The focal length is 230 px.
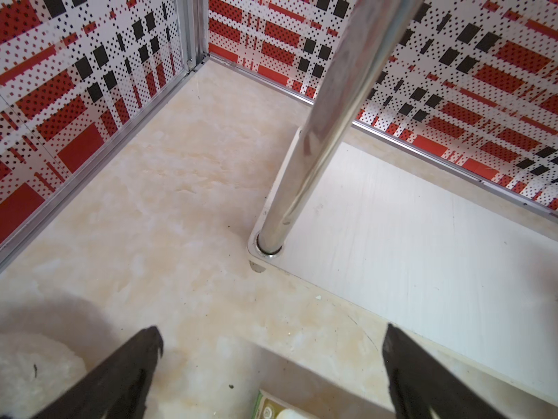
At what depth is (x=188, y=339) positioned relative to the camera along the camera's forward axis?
242mm

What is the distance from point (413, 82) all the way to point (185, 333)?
20.46 inches

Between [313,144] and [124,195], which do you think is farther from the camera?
[124,195]

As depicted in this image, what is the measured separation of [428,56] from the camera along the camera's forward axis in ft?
1.310

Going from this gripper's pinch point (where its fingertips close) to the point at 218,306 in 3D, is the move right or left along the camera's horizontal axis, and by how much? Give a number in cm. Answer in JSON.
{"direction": "left", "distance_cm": 6.4}

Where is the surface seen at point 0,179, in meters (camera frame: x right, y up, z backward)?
(-0.313, 0.032, -0.247)

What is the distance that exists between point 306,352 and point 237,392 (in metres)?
0.082

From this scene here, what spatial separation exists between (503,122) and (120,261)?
2.130 ft

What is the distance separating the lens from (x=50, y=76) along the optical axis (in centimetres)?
25.5

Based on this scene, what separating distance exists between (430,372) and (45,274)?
333mm

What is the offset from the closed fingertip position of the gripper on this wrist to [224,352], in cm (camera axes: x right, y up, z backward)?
(-5.3, -9.1, -15.0)

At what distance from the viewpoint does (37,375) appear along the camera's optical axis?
15.7cm

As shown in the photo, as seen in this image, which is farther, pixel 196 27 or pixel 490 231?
pixel 196 27

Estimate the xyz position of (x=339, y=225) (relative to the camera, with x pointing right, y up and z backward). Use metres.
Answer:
(0.068, -0.017, -0.273)

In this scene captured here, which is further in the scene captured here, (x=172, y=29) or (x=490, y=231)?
(x=172, y=29)

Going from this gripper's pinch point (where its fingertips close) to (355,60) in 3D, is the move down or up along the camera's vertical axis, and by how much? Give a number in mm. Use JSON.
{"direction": "up", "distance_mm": 98}

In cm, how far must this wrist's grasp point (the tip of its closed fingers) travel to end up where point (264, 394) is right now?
15.7

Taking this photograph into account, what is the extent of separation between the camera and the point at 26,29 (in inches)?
8.63

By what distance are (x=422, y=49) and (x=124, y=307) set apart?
54.7 centimetres

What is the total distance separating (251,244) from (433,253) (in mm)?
216

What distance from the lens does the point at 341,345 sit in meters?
0.278

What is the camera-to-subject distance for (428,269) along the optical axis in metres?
0.276

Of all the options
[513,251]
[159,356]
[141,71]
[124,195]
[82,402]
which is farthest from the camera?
[141,71]

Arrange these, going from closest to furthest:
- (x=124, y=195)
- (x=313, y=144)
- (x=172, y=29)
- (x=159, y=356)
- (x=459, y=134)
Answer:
(x=313, y=144) → (x=159, y=356) → (x=124, y=195) → (x=172, y=29) → (x=459, y=134)

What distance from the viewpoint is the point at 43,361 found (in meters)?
0.164

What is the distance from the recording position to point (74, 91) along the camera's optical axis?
0.951ft

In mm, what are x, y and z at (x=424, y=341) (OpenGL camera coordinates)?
(145, -123, -243)
